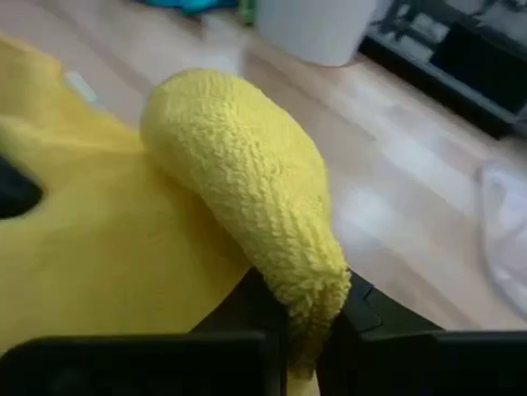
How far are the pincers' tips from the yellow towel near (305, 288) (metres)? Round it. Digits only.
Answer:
0.04
